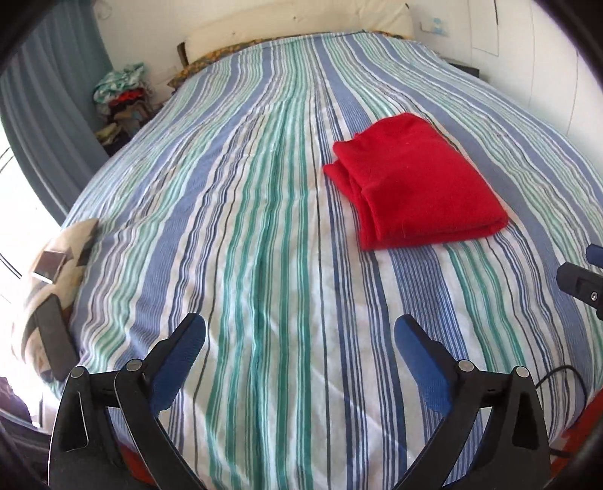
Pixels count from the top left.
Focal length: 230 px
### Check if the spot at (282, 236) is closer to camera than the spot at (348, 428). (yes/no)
no

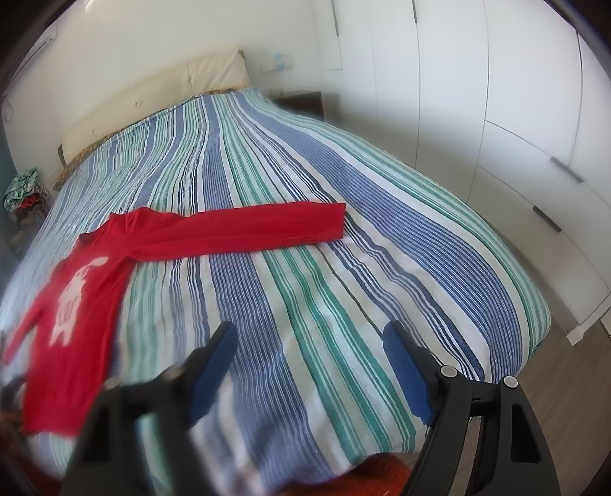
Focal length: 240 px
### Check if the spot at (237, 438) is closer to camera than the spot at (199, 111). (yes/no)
yes

